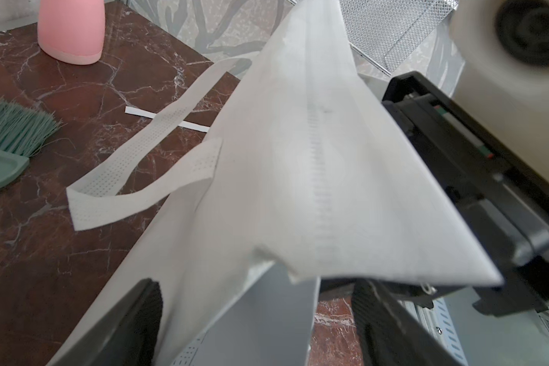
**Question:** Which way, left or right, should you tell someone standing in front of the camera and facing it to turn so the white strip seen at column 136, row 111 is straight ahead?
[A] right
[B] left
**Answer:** A

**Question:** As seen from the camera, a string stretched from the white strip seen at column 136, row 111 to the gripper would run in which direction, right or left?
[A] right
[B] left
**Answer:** A

